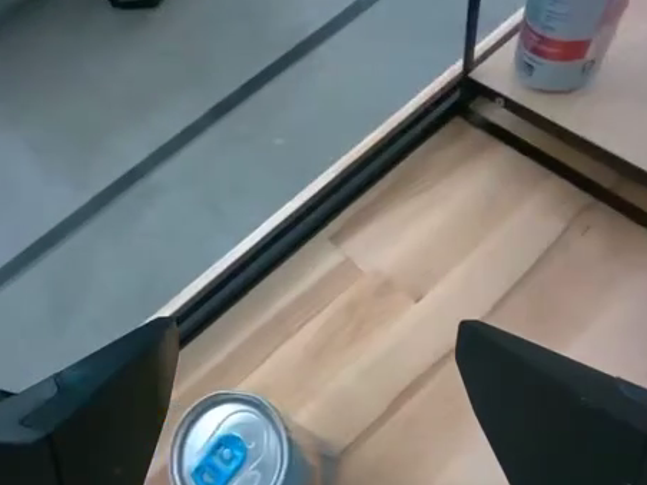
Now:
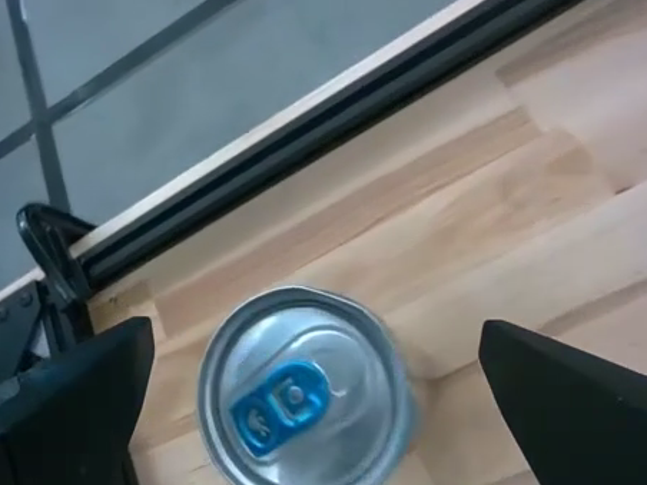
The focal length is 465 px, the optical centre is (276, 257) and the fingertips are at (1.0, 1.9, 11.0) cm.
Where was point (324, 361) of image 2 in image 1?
[240, 430]
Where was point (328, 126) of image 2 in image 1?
[227, 289]
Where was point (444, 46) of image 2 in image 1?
[294, 225]
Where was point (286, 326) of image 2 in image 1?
[217, 415]
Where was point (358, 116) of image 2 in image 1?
[245, 280]
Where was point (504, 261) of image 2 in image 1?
[360, 361]
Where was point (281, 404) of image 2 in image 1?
[220, 461]
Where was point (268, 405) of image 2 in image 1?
[213, 463]
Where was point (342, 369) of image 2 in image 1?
[250, 432]
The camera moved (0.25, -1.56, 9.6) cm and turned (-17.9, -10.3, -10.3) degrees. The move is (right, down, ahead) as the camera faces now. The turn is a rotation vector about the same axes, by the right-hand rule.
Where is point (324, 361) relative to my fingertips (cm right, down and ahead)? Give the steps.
Match in image 1: (240, 430)
Lens distortion: small
Corrected for the turn = (240, 430) rotated by (17.9, 10.3, 10.3) degrees = (308, 276)
Shift in y = 276 - 361 = -85 px
Pixels from centre = 276 - 257 = 19 px
Depth = (focal length · move down - pixels from centre · move ahead) / shift = (465 · (-1.56) - 19 · 9.6) / (-85) = (-725.4 - 182.4) / (-85) = -907.8 / (-85) = 10.7 cm
Right of the camera = (x - centre x) · depth / focal length = (324 - 276) · 10.7 / 465 = 1.1 cm
Down from the camera = (y - centre y) · depth / focal length = (361 - 257) · 10.7 / 465 = 2.4 cm
From the fingertips = (right, down, depth) - fingertips = (1.1, 2.4, 10.7) - (1.0, 1.9, 11.0) = (0.1, 0.5, -0.3) cm
Is that point where the fingertips would close? yes
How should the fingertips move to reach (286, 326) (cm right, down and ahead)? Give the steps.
Match in image 1: (217, 415)
Lens distortion: small
Corrected for the turn = (217, 415) rotated by (17.9, 10.3, 10.3) degrees = (289, 259)
Shift in y = 259 - 326 = -67 px
Pixels from centre = 259 - 257 = 2 px
Depth = (focal length · move down - pixels from centre · move ahead) / shift = (465 · (-1.56) - 2 · 9.6) / (-67) = (-725.4 - 19.2) / (-67) = -744.6 / (-67) = 11.1 cm
Right of the camera = (x - centre x) · depth / focal length = (286 - 276) · 11.1 / 465 = 0.2 cm
Down from the camera = (y - centre y) · depth / focal length = (326 - 257) · 11.1 / 465 = 1.6 cm
From the fingertips = (right, down, depth) - fingertips = (0.2, 1.6, 11.1) - (1.0, 1.9, 11.0) = (-0.8, -0.3, 0.1) cm
Is that point where the fingertips would close? yes
